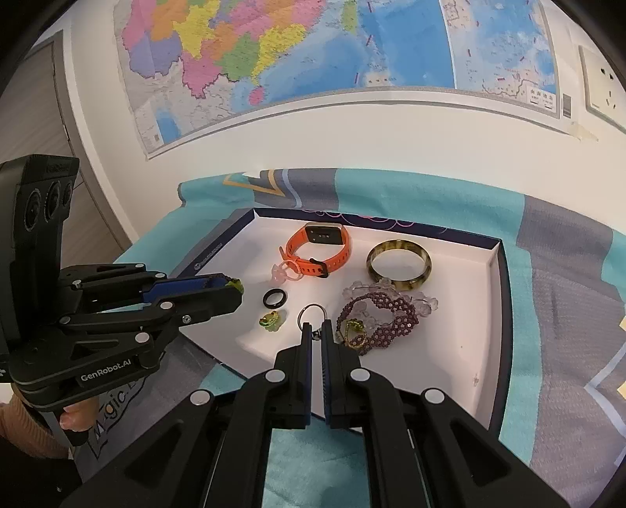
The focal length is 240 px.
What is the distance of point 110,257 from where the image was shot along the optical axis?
1024 millimetres

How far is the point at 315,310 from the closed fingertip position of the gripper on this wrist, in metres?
0.07

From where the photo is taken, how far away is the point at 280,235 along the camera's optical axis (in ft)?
0.96

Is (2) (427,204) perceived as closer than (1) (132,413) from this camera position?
No

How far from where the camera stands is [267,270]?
9.88 inches

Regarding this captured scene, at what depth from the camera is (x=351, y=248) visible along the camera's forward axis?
0.25 metres

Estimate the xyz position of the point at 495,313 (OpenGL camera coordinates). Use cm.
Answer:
(14.4, -3.4, -14.9)

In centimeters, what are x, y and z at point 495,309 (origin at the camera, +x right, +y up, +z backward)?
(14.6, -3.1, -15.0)

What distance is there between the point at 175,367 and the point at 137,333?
0.13 m

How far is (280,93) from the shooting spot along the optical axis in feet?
0.90

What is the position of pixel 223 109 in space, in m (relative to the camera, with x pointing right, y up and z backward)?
(-0.160, 0.284, -0.331)

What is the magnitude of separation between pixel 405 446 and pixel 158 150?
74.9 cm

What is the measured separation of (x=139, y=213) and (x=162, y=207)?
34.4cm

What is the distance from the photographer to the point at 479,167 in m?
0.22

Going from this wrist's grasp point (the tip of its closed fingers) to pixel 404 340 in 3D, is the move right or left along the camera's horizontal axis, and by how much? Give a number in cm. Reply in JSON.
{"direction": "right", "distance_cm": 6.5}

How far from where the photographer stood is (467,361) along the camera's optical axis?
0.448ft

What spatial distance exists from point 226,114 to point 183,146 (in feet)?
0.61

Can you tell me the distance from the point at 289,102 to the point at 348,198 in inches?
6.57

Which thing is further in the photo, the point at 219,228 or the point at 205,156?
the point at 205,156

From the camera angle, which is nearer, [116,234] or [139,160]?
[139,160]

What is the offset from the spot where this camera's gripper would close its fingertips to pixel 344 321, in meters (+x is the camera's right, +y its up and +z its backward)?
(0.021, -0.002, -0.049)

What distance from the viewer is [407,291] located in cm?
18.9

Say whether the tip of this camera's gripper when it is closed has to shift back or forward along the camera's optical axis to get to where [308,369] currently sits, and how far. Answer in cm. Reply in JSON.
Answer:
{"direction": "back", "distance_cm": 4.4}

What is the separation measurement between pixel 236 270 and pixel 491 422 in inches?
10.70

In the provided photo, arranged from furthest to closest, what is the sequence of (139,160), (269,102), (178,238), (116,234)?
(116,234) → (139,160) → (178,238) → (269,102)

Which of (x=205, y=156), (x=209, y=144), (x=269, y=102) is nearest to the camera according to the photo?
(x=269, y=102)

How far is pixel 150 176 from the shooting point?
61.4 cm
